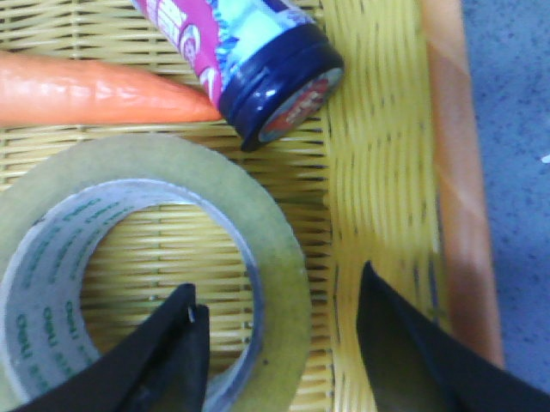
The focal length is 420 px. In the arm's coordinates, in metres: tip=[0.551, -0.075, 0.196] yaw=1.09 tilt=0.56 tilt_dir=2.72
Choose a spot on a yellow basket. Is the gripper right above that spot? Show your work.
Yellow basket: at (350, 179)
Where the gripper would land: (284, 309)
Gap right in the image ≈ 0.026 m
Gap up in the image ≈ 0.047 m
Image right, in the arm's axes = (cos(yaw), sin(yaw)) = (cos(1.09), sin(1.09)) = (0.462, 0.887)
Image up, in the arm's axes = (-sin(yaw), cos(yaw)) = (-0.887, 0.462)
Move = gap right × image right + gap up × image up = 0.026 × (0.462, 0.887) + 0.047 × (-0.887, 0.462) = (-0.030, 0.045) m
Target = tip + move = (0.551, -0.075) + (-0.030, 0.045) = (0.521, -0.030) m
Length of the move = √((-0.030)² + 0.045²) = 0.054 m
Lined up (within 0.02 m)? 0.054 ≥ 0.02, so no
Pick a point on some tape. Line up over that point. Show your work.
Tape: at (58, 210)
Where the gripper would land: (284, 309)
Gap right in the image ≈ -0.071 m
Gap up in the image ≈ 0.033 m
Image right, in the arm's axes = (cos(yaw), sin(yaw)) = (cos(1.09), sin(1.09)) = (0.462, 0.887)
Image up, in the arm's axes = (-sin(yaw), cos(yaw)) = (-0.887, 0.462)
Move = gap right × image right + gap up × image up = -0.071 × (0.462, 0.887) + 0.033 × (-0.887, 0.462) = (-0.062, -0.048) m
Target = tip + move = (0.551, -0.075) + (-0.062, -0.048) = (0.489, -0.123) m
Length of the move = √((-0.062)² + (-0.048)²) = 0.078 m
Lined up before the move (within 0.02 m)? 0.078 ≥ 0.02, so no
